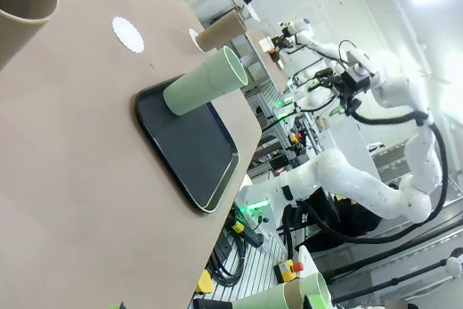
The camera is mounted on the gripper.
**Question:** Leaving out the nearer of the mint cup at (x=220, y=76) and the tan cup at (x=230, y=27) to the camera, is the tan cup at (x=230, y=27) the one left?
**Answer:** yes

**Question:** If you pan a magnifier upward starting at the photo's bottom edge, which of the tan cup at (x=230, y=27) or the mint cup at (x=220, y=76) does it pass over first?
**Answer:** the mint cup

